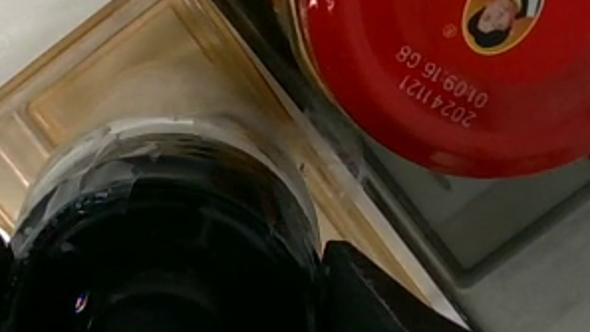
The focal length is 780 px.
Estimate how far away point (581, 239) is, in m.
0.26
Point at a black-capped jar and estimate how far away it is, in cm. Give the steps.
Location: (161, 283)
Endpoints: (6, 330), (318, 322)
Size in the image = sqrt((318 - 6)**2 + (330 - 322)**2) = 312 px
Real size ~ 5.3 cm
Depth = focal length * real size / size in the image = 780 * 5.3 / 312 = 13.2 cm
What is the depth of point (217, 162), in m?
0.14
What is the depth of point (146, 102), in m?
0.17
